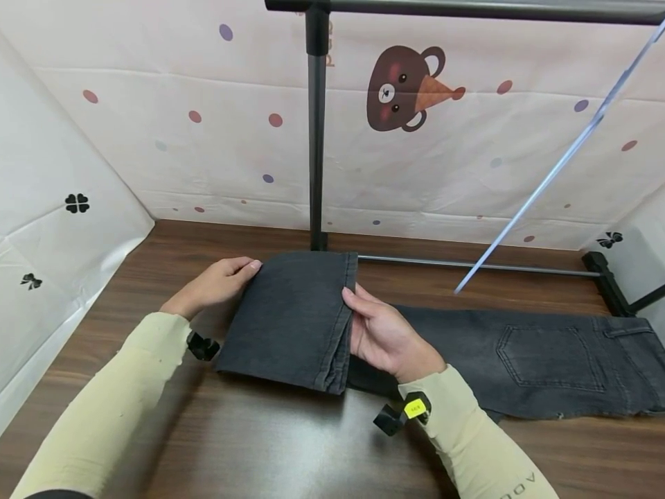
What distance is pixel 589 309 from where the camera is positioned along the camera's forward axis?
58.7 cm

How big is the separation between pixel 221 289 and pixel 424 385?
30.2 centimetres

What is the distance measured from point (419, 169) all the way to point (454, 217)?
0.551ft

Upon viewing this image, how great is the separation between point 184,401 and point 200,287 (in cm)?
19.7

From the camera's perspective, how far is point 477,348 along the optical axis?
0.524 m

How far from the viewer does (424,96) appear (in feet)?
1.369

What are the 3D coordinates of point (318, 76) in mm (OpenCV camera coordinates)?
(-12, -170, 284)

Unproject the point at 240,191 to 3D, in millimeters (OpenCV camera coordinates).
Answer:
(-177, -124, 612)

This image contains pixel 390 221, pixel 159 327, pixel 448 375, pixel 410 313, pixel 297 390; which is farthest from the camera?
pixel 390 221

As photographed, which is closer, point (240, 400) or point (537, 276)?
point (240, 400)

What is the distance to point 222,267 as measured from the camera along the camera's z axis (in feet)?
1.614

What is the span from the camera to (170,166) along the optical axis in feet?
1.849

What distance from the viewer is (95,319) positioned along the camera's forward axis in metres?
0.570

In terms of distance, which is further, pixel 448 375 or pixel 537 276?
pixel 537 276

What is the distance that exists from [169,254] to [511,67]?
2.252ft

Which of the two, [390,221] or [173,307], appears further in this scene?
[390,221]

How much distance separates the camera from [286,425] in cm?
46.4

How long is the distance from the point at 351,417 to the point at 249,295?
25.3cm

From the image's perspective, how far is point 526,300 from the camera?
60.3 centimetres

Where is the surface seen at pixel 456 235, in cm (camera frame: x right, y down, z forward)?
(25.8, -3.3, 66.5)

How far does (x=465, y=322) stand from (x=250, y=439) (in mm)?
388

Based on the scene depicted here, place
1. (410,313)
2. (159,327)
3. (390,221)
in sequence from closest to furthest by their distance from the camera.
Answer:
1. (159,327)
2. (410,313)
3. (390,221)

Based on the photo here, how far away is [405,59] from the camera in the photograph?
37.5 centimetres
